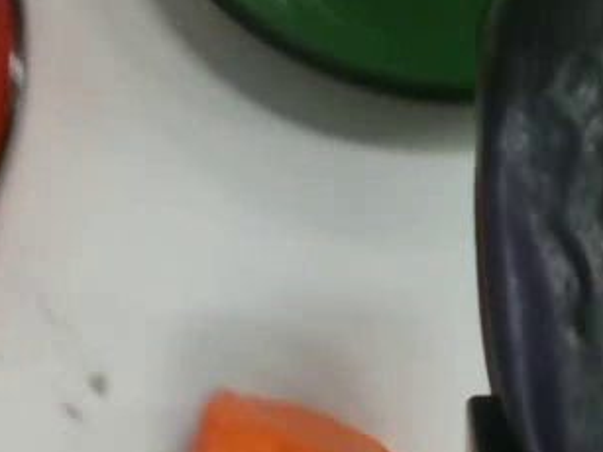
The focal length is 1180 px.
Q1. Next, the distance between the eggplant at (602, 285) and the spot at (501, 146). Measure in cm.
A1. 2.3 centimetres

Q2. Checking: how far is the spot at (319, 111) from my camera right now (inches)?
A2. 14.6 inches

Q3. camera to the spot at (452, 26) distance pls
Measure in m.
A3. 0.362 metres

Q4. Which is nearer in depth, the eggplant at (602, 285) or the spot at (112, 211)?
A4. The eggplant at (602, 285)

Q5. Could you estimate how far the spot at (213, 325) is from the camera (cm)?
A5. 36.6 centimetres

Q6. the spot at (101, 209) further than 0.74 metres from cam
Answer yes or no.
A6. No

